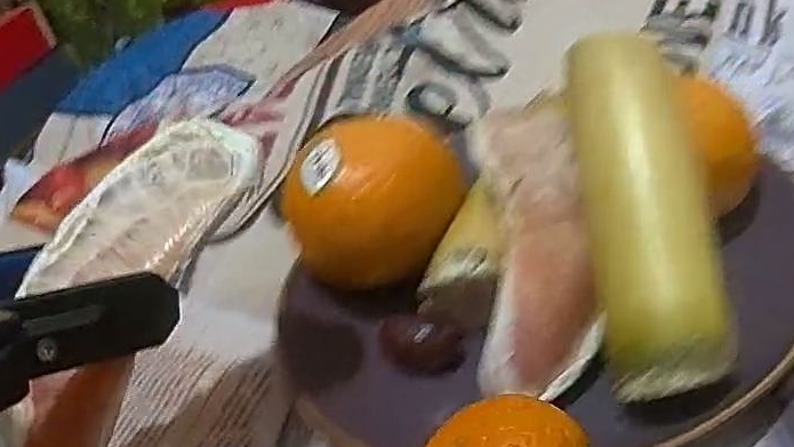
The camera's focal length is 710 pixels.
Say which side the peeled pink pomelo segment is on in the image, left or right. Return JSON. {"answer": "right"}
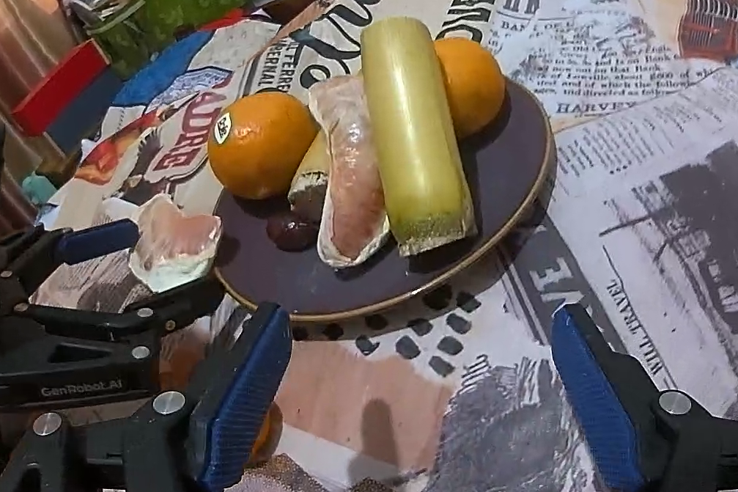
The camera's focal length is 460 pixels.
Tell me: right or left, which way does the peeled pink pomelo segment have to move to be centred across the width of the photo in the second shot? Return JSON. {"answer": "right"}
